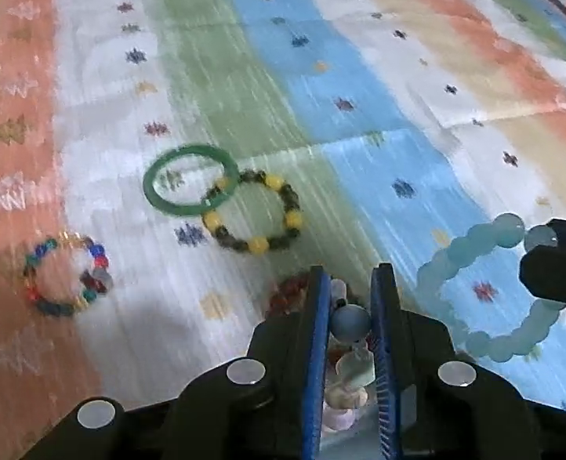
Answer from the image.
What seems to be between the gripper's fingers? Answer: A beaded strand
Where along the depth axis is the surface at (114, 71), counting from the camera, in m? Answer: approximately 0.442 meters
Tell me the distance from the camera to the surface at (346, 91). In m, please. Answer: approximately 0.487 meters
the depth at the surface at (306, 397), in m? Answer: approximately 0.081 meters
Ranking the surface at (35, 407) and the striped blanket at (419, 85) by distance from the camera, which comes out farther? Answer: the striped blanket at (419, 85)
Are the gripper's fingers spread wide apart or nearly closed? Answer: Nearly closed
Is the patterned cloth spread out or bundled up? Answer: The cloth is spread out across the surface.
